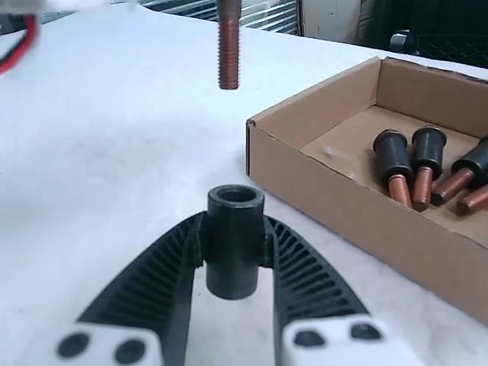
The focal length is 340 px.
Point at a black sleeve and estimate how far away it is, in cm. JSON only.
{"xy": [235, 229], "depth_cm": 11.7}
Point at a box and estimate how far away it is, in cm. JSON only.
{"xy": [335, 205], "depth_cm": 18.0}
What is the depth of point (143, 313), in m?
0.09
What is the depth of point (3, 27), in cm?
58.2
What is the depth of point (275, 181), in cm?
20.5
